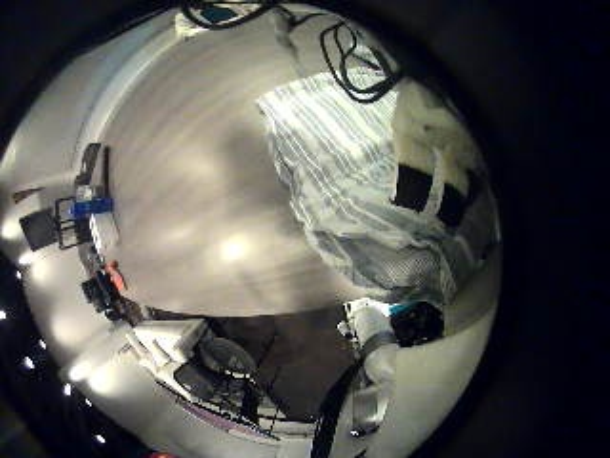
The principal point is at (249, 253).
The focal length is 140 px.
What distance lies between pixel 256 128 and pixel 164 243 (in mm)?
412

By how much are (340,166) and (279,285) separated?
268 mm

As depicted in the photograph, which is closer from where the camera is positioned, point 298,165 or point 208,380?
point 298,165

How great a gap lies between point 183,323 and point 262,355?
961 millimetres

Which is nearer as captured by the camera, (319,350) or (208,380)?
(208,380)

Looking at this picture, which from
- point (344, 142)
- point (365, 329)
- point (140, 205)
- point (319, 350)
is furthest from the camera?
point (319, 350)

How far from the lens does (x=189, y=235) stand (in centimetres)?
37.3

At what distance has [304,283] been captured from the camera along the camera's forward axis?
11.59 inches

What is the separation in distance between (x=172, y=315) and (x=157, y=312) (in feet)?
1.551

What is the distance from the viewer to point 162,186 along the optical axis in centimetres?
36.2

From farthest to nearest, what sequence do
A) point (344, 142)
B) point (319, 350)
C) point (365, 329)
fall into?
point (319, 350), point (365, 329), point (344, 142)

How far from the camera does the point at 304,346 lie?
4.275 ft

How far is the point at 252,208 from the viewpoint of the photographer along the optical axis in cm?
28.9

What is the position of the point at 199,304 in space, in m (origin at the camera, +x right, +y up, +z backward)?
(-0.163, -0.168, -0.445)

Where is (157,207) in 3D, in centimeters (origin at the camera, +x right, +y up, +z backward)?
(-28.9, 15.0, -39.4)

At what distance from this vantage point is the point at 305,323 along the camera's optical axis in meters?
1.221

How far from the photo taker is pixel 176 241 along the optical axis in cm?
40.0

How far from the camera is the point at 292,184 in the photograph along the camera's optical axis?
0.234m

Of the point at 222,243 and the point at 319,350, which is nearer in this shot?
the point at 222,243

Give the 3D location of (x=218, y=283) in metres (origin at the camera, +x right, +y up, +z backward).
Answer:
(-0.082, -0.081, -0.385)

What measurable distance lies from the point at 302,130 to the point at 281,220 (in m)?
0.177

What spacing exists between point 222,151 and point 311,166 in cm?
19.5

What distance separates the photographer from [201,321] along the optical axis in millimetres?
1453
